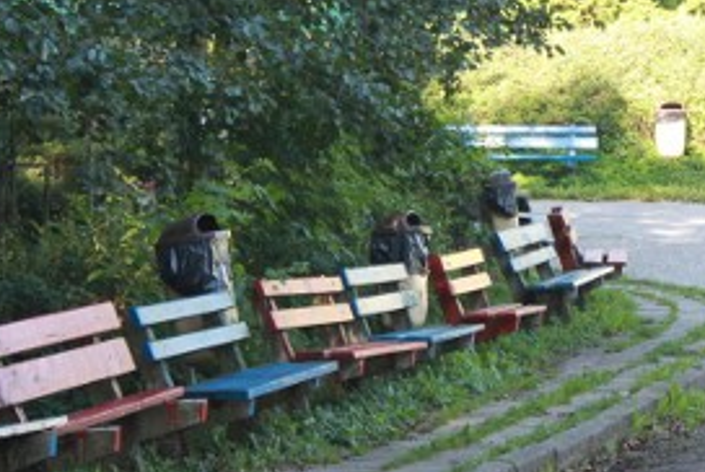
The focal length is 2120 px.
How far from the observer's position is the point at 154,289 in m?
12.1

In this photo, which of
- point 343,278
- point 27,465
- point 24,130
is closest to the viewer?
point 27,465

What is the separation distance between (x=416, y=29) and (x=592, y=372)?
2505 mm

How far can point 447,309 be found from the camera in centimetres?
1419

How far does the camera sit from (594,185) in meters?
31.9

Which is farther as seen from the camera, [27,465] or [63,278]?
[63,278]

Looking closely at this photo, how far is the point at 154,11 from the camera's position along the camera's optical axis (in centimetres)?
1002

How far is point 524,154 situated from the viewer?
109 feet

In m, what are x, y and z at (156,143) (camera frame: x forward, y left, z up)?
(11.99, 1.10, 0.52)

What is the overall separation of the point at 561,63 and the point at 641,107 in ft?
5.71

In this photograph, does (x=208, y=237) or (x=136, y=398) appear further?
(x=208, y=237)

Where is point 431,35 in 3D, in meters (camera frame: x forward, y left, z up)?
(13.24, -0.49, 1.26)

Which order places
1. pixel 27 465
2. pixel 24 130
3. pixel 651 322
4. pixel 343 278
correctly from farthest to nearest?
1. pixel 651 322
2. pixel 343 278
3. pixel 24 130
4. pixel 27 465

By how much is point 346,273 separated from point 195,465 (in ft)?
10.0

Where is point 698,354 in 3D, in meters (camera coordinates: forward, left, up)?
(14.25, -2.34, -0.80)

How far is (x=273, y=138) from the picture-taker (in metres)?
13.4

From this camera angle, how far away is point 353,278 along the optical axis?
12795 mm

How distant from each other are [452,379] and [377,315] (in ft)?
3.82

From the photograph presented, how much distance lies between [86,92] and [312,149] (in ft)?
13.9

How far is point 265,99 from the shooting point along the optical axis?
1116cm

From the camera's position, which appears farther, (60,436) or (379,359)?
(379,359)

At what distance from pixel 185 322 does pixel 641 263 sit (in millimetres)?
12400

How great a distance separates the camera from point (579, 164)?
109 ft
